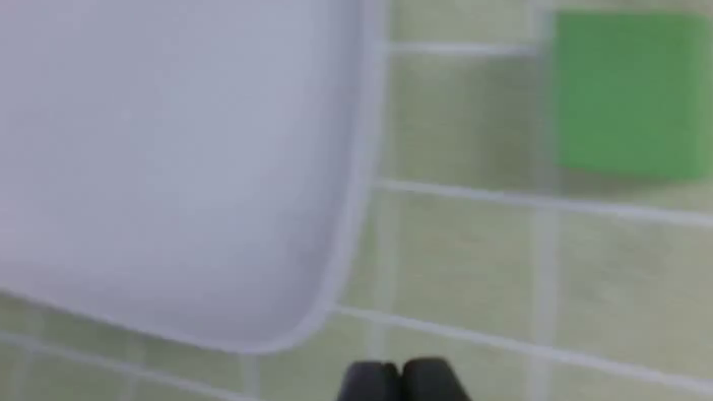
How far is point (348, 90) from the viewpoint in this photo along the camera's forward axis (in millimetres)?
284

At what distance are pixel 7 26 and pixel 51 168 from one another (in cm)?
5.6

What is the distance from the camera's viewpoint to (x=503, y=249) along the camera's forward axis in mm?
265

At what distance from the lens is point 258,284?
12.10 inches

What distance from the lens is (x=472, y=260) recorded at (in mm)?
270

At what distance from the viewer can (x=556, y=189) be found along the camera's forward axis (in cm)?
25.7

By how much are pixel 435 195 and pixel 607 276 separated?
5.5 cm

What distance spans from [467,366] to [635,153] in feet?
0.274

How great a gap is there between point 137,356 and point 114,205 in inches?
2.22

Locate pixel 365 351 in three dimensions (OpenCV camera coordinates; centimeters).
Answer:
(0.3, 4.7, 28.9)

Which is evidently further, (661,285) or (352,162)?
(352,162)

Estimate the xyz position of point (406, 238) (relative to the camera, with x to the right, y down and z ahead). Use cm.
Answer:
(1.5, 1.1, 27.9)

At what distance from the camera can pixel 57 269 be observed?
35.2 centimetres

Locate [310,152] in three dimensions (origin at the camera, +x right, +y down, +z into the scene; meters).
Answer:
(-0.015, -0.015, 0.293)

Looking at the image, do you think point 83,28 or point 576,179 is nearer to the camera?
point 576,179

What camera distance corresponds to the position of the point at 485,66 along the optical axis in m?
0.263

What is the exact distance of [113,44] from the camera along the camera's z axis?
32.6 cm

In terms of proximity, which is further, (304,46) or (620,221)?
(304,46)

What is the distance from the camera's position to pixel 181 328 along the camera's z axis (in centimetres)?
32.4

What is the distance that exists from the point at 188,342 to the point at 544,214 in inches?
5.39

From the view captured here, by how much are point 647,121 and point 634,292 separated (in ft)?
0.160
